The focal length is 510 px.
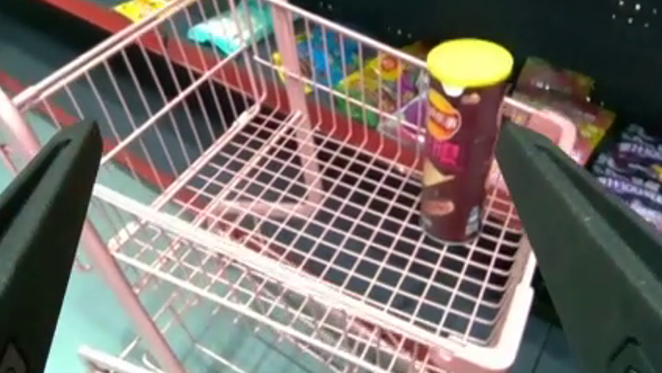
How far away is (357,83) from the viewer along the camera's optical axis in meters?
0.861

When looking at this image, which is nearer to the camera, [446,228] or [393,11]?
[446,228]

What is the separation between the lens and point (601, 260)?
0.093 metres

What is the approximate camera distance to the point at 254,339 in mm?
1065

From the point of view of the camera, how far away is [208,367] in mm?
1020

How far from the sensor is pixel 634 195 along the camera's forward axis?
2.447 ft

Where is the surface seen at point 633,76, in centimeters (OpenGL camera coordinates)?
(47.0, 17.5, -85.4)

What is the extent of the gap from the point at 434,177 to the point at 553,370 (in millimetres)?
689

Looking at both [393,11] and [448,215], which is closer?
[448,215]

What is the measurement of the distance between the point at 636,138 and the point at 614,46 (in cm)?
14.7

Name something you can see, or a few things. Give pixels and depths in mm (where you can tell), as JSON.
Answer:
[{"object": "can", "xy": [464, 140], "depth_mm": 468}, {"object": "cart", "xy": [155, 27]}]

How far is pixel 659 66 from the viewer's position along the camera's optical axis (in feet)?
2.710

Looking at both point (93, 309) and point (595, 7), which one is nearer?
point (595, 7)

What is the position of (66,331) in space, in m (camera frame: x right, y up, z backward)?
(-0.561, -0.309, -1.031)

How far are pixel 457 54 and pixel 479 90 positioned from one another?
0.041 meters

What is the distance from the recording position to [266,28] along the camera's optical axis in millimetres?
977

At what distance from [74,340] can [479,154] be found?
933 mm

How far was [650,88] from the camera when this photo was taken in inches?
33.61
